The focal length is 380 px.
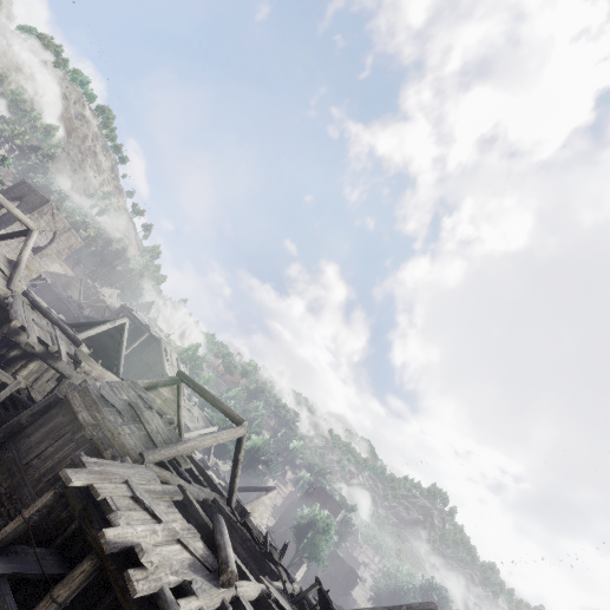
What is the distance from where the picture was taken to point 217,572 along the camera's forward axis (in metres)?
10.2

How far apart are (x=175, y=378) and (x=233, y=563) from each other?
1059cm

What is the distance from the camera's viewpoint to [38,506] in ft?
32.8

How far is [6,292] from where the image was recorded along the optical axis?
18.7 m

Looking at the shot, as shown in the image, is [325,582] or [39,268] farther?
[325,582]

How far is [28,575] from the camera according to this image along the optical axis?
9818 millimetres

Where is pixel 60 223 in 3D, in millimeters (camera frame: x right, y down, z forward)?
(-24457, -8219, 36865)

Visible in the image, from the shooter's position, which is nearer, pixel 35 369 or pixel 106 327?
pixel 35 369

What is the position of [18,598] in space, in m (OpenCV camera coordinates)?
(-7.89, 8.00, 10.87)

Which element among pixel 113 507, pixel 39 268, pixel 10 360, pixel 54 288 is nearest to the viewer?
pixel 113 507

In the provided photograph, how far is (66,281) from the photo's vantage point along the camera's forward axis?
191 feet

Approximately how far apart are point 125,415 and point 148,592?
751 cm

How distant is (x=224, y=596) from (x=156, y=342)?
132 ft

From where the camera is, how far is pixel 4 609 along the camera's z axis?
28.8 ft

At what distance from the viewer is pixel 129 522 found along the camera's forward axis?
9.27 m

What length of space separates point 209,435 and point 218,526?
3297 millimetres

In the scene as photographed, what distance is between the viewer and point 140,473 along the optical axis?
11873mm

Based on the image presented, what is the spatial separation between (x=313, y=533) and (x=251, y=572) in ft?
105

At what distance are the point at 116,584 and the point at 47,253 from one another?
37927 millimetres

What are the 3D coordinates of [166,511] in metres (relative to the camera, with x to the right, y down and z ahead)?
(-3.93, 5.79, 11.08)

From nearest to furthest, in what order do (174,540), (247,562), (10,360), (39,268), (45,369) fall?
(174,540) → (247,562) → (10,360) → (45,369) → (39,268)

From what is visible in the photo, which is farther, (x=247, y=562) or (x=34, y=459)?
(x=247, y=562)

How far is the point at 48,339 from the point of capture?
19.4 m
